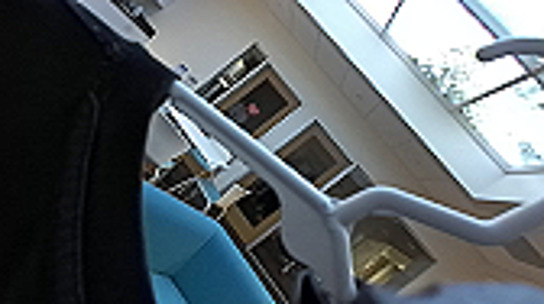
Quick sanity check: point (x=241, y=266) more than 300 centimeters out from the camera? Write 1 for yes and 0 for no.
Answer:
0
